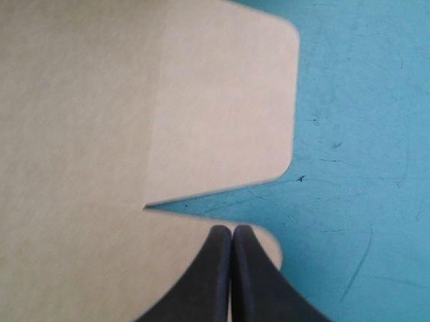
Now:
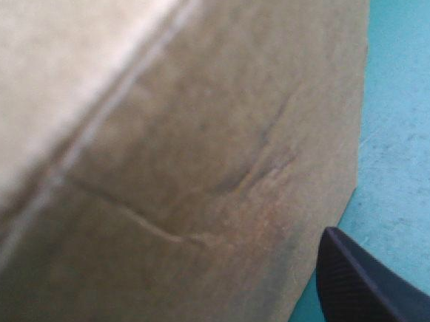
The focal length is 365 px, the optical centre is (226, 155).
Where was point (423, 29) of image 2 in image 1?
out of view
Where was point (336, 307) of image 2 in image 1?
on the gripper
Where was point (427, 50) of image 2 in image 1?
out of view
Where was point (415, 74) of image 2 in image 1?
out of view
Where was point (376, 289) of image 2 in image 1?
on the gripper
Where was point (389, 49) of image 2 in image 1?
out of view
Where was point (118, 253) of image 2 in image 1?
on the gripper
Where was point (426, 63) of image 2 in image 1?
out of view
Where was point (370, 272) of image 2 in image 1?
on the gripper
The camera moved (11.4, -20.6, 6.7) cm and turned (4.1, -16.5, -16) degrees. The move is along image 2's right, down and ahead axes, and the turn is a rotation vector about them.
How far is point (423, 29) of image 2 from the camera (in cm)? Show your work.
Same point in image 1: out of view, so can't triangulate
Estimated depth ≈ 22.3 cm
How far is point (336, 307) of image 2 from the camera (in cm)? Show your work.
Same point in image 1: it moves with the camera, so can't triangulate
Estimated depth ≈ 10.3 cm
